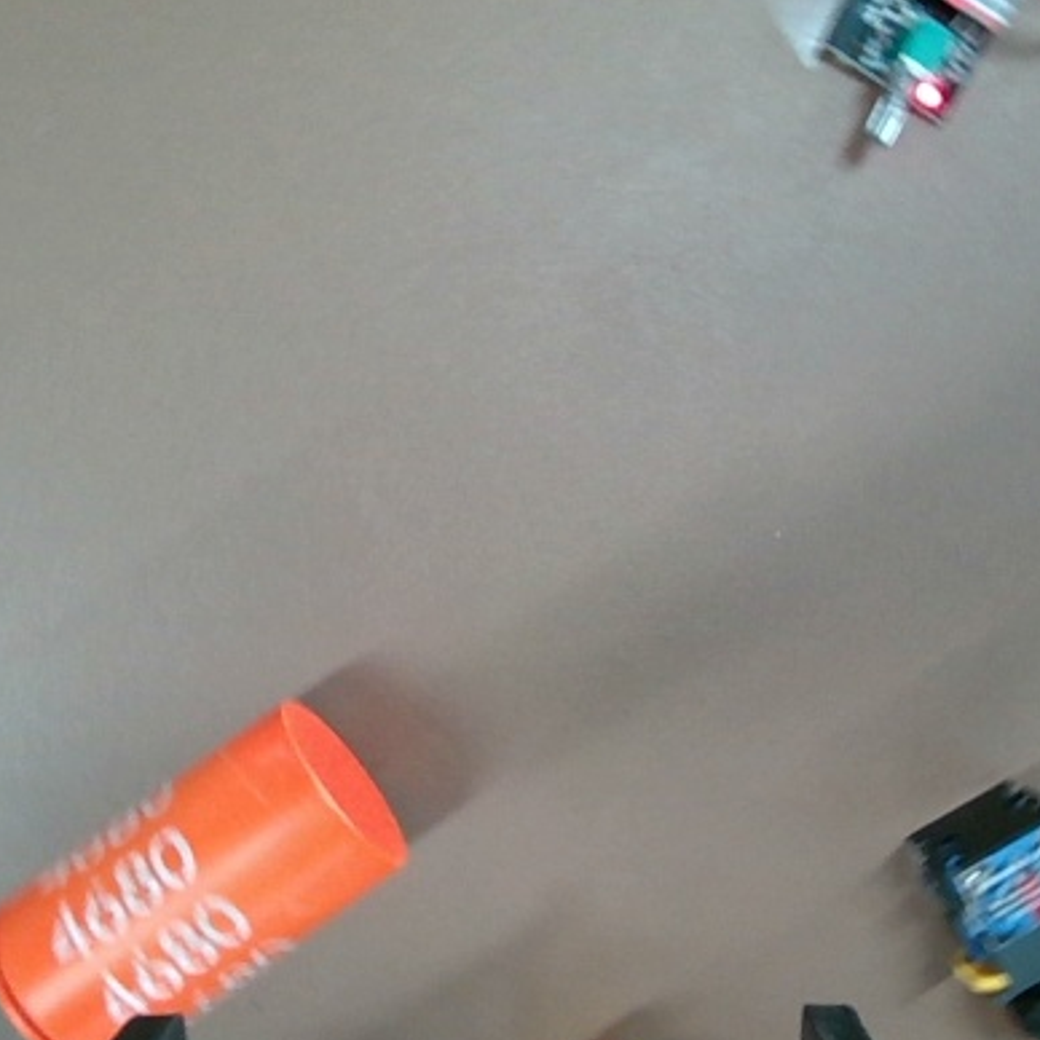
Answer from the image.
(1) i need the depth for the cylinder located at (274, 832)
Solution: 218 millimeters.
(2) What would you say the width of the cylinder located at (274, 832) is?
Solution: 45 millimeters.
